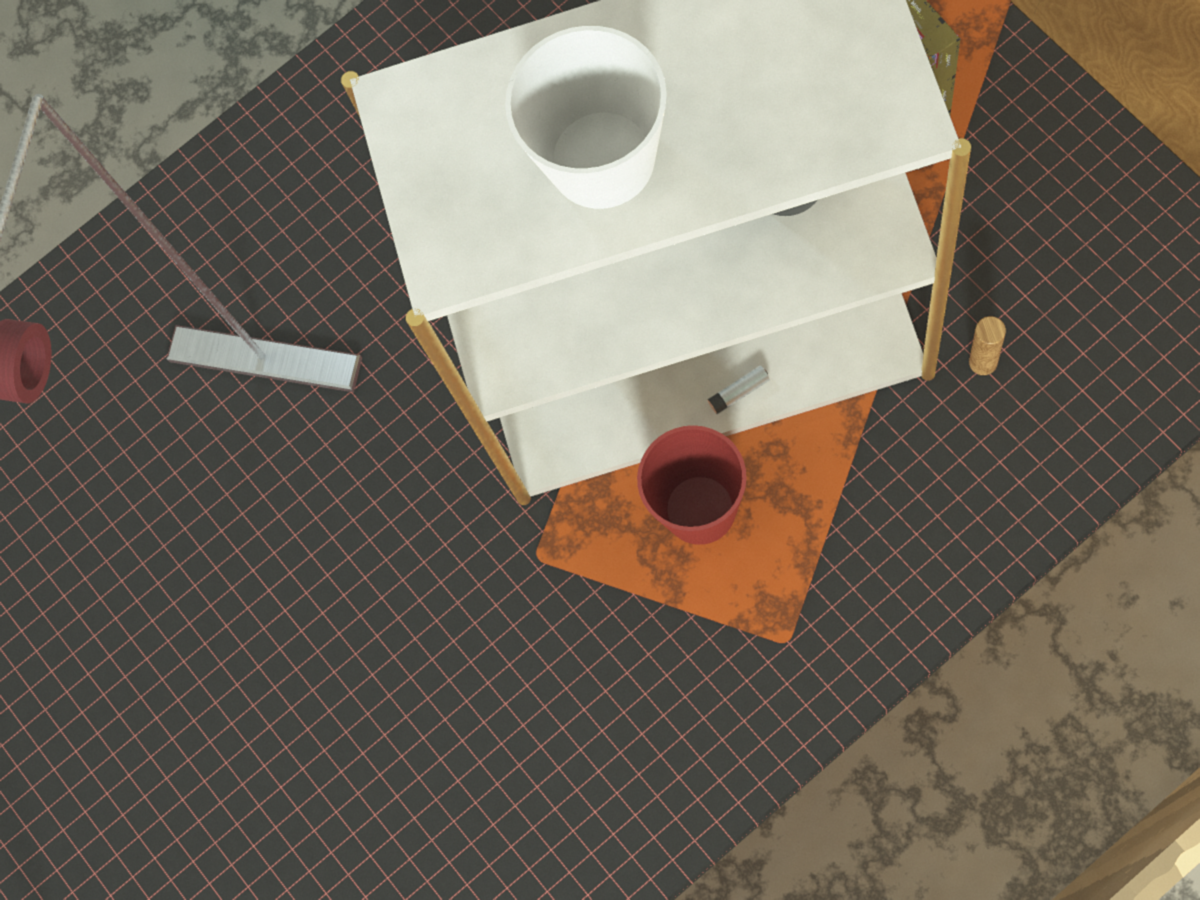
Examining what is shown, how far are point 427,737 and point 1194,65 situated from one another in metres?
1.021

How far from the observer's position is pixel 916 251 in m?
1.327

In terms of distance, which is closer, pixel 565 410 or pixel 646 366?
pixel 646 366

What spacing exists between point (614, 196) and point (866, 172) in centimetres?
14.8

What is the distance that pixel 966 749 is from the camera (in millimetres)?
2109

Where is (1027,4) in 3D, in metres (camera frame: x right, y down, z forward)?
(0.467, -0.486, 2.116)

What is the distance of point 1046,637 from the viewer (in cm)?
213.3

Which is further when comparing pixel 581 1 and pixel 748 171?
pixel 581 1

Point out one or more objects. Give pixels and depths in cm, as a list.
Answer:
- battery (738, 389): 151.4 cm
- cup (589, 113): 115.4 cm

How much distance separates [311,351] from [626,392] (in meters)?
0.262

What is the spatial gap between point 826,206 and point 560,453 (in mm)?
316

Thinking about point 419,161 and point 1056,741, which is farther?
point 1056,741

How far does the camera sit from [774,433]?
1526 mm

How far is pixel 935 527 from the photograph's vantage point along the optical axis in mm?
1494

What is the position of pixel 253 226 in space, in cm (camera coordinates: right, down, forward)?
(-29.2, -18.8, 163.2)

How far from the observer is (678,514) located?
4.964ft

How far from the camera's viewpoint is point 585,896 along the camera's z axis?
144.7 centimetres

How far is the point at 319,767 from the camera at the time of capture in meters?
1.497
